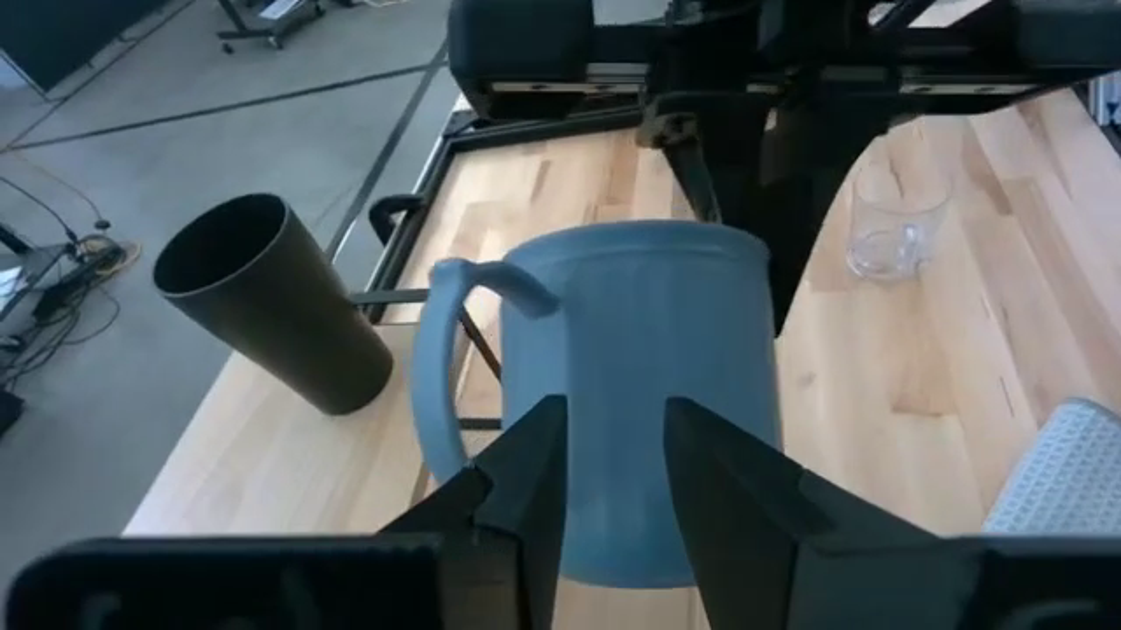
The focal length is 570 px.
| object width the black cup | 6.4 centimeters. |
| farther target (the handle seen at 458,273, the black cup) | The black cup. |
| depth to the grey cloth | 34.1 centimeters. |
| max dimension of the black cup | 14.0 centimeters. |
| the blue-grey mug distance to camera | 13.9 centimeters. |
